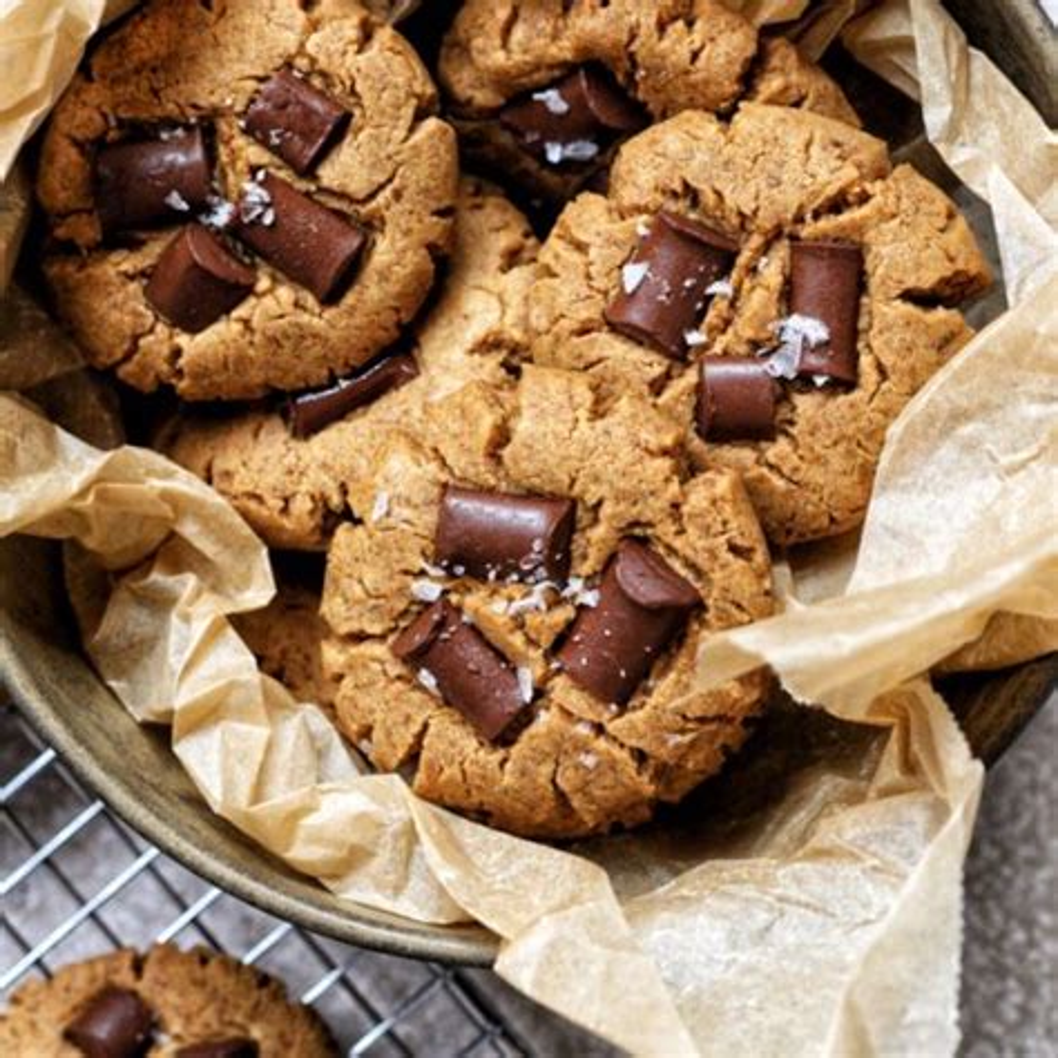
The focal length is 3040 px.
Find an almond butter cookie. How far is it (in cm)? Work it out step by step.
Position in the image: (762, 300)
Edges: (570, 206), (927, 380)
Size in pixels = √((927 − 570)² + (380 − 206)²) = 397 px
Physical size ≈ 6.6 cm
Depth = focal length × physical size / size in pixels = 3040 × 6.6 / 397 = 50.5 cm
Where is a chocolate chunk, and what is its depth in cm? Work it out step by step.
Position in the image: (628, 623)
Edges: (588, 690), (664, 561)
Size in pixels = √((664 − 588)² + (690 − 561)²) = 150 px
Physical size ≈ 2.5 cm
Depth = focal length × physical size / size in pixels = 3040 × 2.5 / 150 = 50.7 cm
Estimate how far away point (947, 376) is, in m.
0.496
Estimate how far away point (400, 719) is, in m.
0.511
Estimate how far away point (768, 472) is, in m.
0.507
